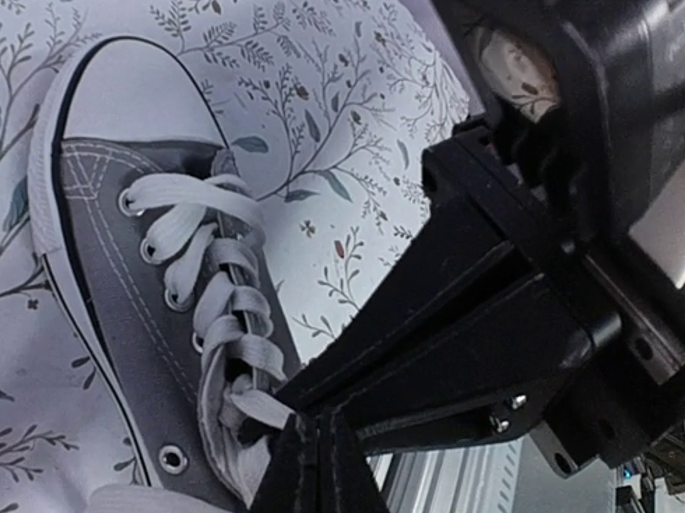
Operator check: the sneaker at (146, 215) left or right of TCP?
Answer:
Left.
How much approach distance remains between the fingertips and the sneaker? No need to be exact.
Answer:
~6 centimeters.
Say whether I should move up or down, in my camera's view, to point at the sneaker.
Answer:
Up.
